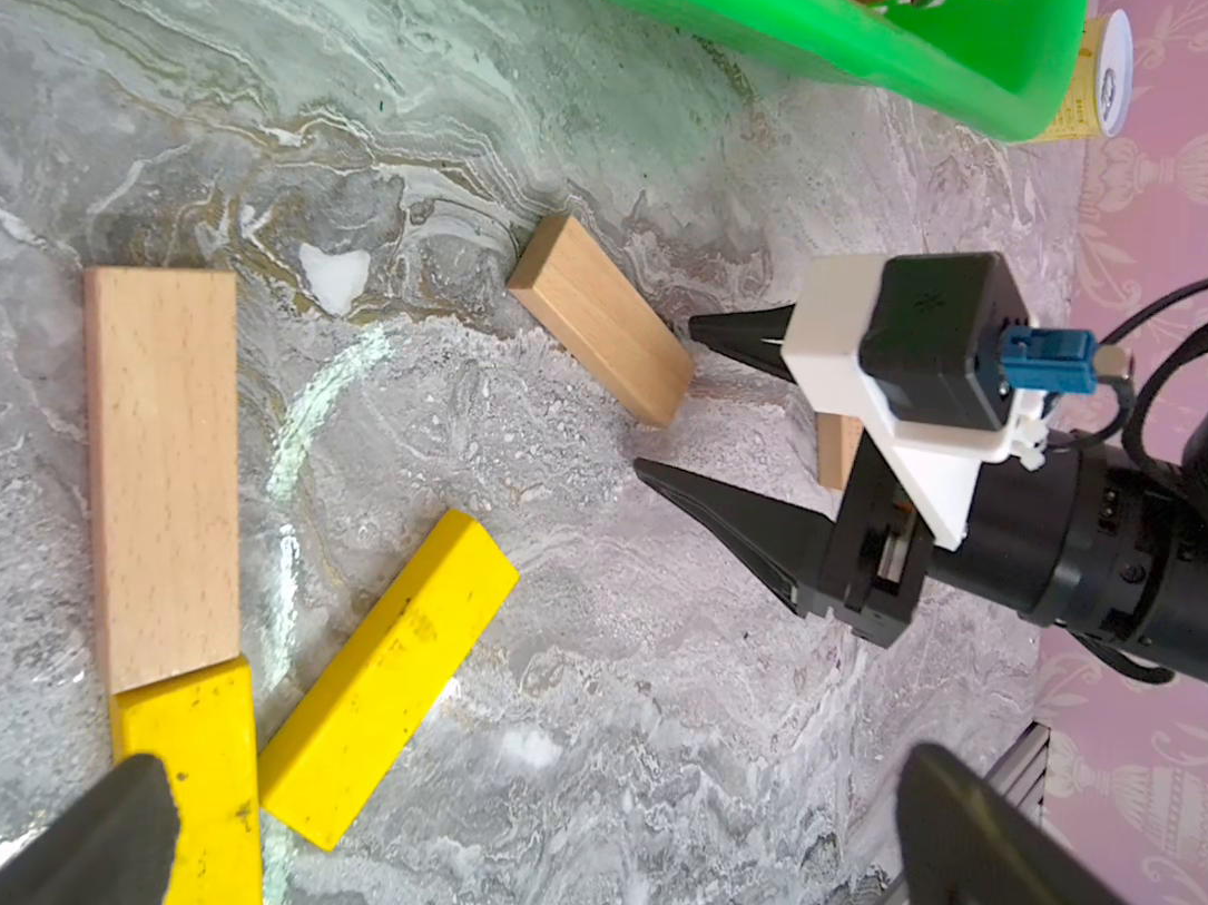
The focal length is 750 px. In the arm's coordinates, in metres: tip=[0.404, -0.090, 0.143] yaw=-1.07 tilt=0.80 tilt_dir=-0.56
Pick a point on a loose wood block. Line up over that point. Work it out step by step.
Loose wood block: pixel (598, 315)
Going straight down, the gripper lands at: (222, 542)
Error right in the picture ≈ 0.131 m
Error up in the picture ≈ 0.046 m
Picture right, in the arm's axes = (cos(yaw), sin(yaw)) = (cos(-1.07), sin(-1.07)) = (0.480, -0.877)
Picture up, in the arm's axes = (-sin(yaw), cos(yaw)) = (0.877, 0.480)
Move = error right × picture right + error up × picture up = 0.131 × (0.480, -0.877) + 0.046 × (0.877, 0.480) = (0.103, -0.093) m
Goal = tip + move = (0.404, -0.090) + (0.103, -0.093) = (0.507, -0.183) m
Length of the move = √(0.103² + (-0.093)²) = 0.139 m
Lined up before the move (within 0.02 m)? 0.139 ≥ 0.02, so no
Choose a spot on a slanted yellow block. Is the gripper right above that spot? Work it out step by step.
Slanted yellow block: pixel (390, 676)
Going straight down, the gripper lands at: (222, 542)
Error right in the picture ≈ 0.046 m
Error up in the picture ≈ -0.048 m
Picture right, in the arm's axes = (cos(yaw), sin(yaw)) = (cos(-1.07), sin(-1.07)) = (0.480, -0.877)
Picture up, in the arm's axes = (-sin(yaw), cos(yaw)) = (0.877, 0.480)
Move = error right × picture right + error up × picture up = 0.046 × (0.480, -0.877) + (-0.048) × (0.877, 0.480) = (-0.020, -0.063) m
Goal = tip + move = (0.404, -0.090) + (-0.020, -0.063) = (0.384, -0.153) m
Length of the move = √((-0.020)² + (-0.063)²) = 0.066 m
Lined up (within 0.02 m)? 0.066 ≥ 0.02, so no
